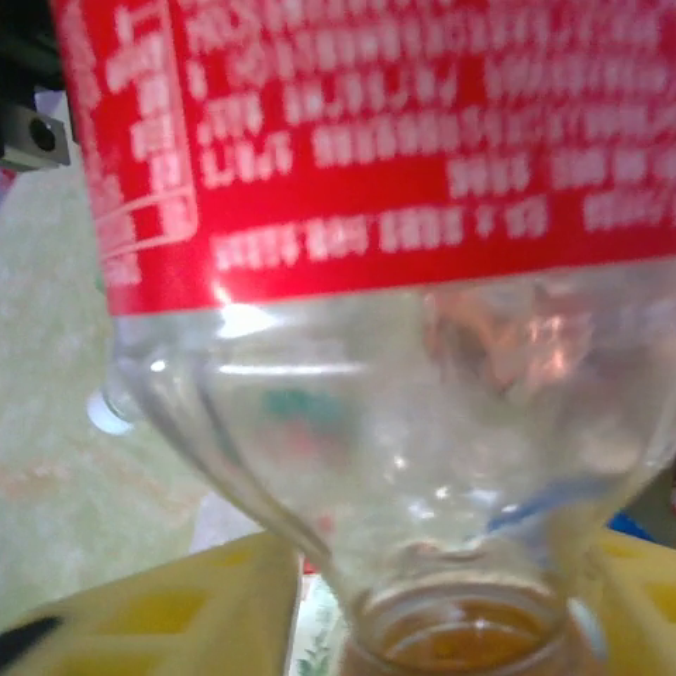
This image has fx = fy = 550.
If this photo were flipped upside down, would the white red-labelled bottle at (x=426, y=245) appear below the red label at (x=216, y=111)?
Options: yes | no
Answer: no
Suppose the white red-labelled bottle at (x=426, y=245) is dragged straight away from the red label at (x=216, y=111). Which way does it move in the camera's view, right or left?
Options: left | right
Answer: right
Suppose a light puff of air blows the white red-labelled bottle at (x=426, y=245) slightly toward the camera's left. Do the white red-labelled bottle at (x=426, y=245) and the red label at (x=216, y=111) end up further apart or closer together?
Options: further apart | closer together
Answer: closer together
